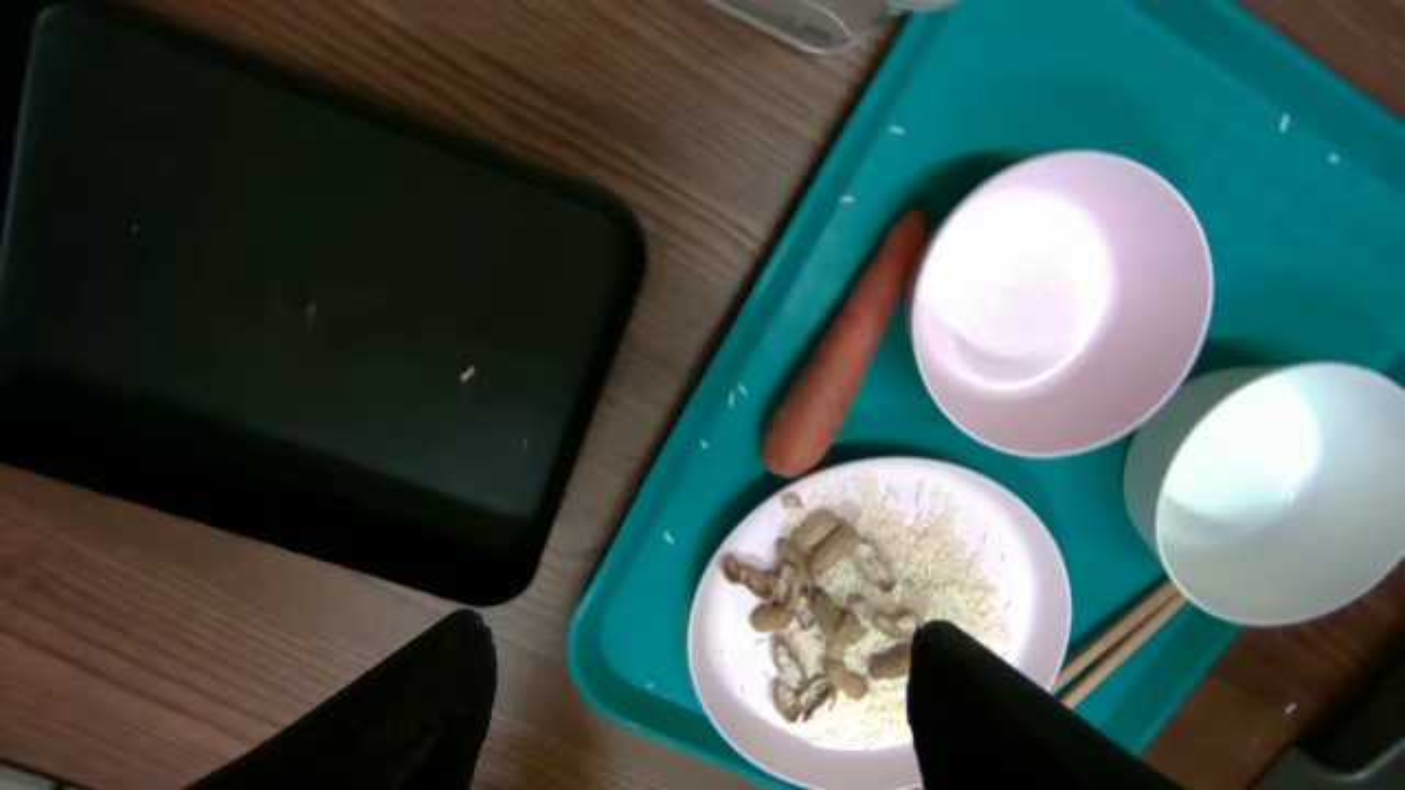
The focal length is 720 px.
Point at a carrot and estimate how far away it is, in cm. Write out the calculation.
Pixel: (806, 424)
Edges: (779, 472), (922, 215)
Apparent size = sqrt((922 - 779)^2 + (472 - 215)^2) = 294 px
Physical size: about 12.5 cm
Depth = focal length * physical size / apparent size = 720 * 12.5 / 294 = 30.6 cm
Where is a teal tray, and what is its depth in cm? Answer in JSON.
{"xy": [1158, 80], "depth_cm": 30.2}
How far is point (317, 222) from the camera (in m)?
0.302
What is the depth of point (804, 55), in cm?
29.6
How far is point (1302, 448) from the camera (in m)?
0.341
